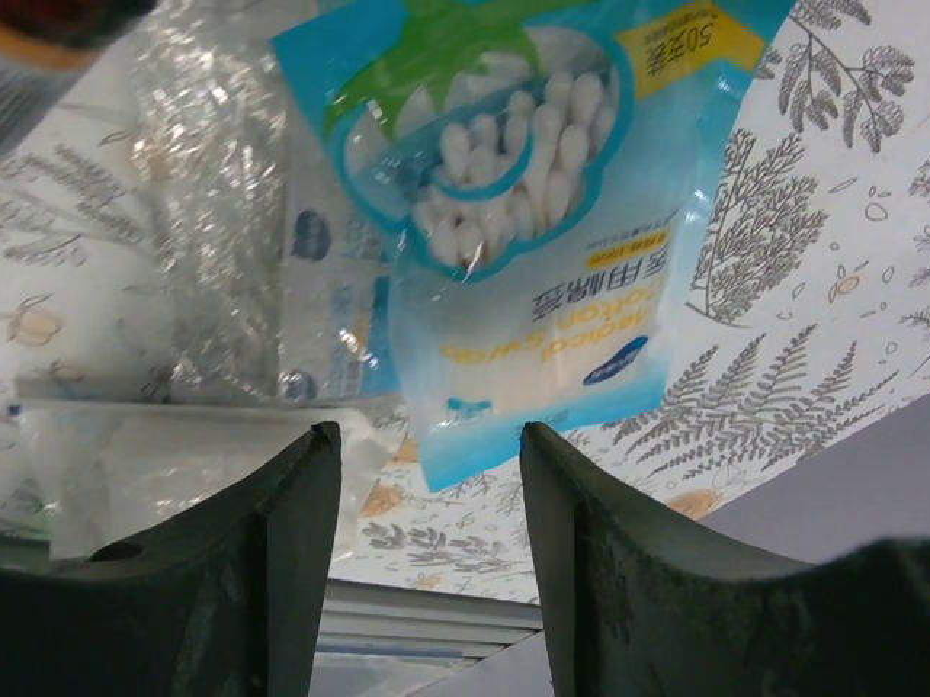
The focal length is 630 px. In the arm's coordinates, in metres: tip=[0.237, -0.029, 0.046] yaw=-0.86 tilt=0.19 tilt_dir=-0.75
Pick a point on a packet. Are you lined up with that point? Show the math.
Packet: at (519, 119)
Where the gripper would land: (410, 348)
Offset right in the picture ≈ 0.023 m
Offset up in the picture ≈ 0.063 m
Picture right, in the arm's axes = (cos(yaw), sin(yaw)) = (cos(-0.86), sin(-0.86)) = (0.652, -0.758)
Picture up, in the arm's axes = (-sin(yaw), cos(yaw)) = (0.758, 0.652)
Move = offset right × picture right + offset up × picture up = 0.023 × (0.652, -0.758) + 0.063 × (0.758, 0.652) = (0.063, 0.024) m
Goal = tip + move = (0.237, -0.029) + (0.063, 0.024) = (0.300, -0.005) m
Distance to move = √(0.063² + 0.024²) = 0.067 m
Lined up (within 0.02 m)? 0.067 ≥ 0.02, so no
